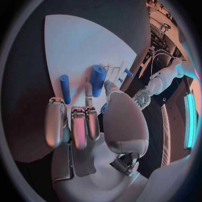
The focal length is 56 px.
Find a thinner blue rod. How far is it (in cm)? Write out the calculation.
Location: (65, 89)
Edges: (64, 74), (66, 104)
Apparent size = sqrt((66 - 64)^2 + (104 - 74)^2) = 30 px
Physical size: about 4.9 cm
Distance = focal length * physical size / apparent size = 56 * 4.9 / 30 = 9.1 cm
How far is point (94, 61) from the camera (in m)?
0.11
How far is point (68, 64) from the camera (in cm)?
7.9
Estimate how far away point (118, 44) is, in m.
0.12
